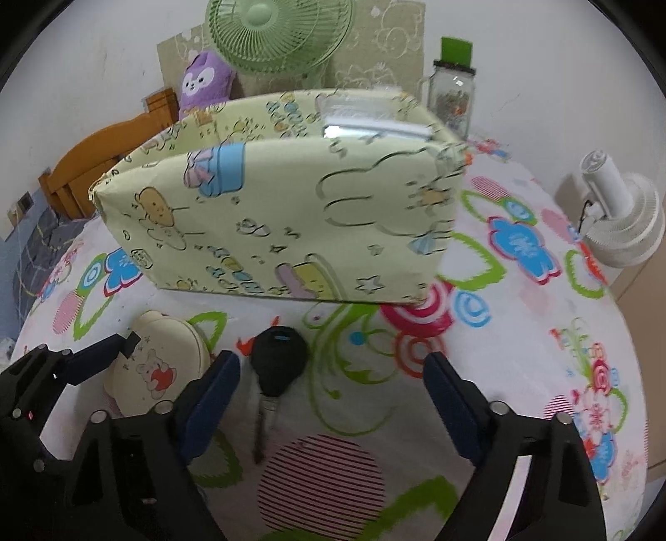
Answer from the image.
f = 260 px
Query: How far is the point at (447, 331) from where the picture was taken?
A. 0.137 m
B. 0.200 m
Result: A. 0.137 m
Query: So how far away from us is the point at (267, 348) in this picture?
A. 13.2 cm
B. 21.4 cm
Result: A. 13.2 cm
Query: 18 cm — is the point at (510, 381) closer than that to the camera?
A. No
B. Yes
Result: B. Yes
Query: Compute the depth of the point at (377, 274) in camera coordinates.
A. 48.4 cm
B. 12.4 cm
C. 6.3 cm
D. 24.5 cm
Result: B. 12.4 cm
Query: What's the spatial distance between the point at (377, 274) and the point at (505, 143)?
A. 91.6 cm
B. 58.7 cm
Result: B. 58.7 cm
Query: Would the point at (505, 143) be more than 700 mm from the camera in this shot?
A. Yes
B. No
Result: B. No
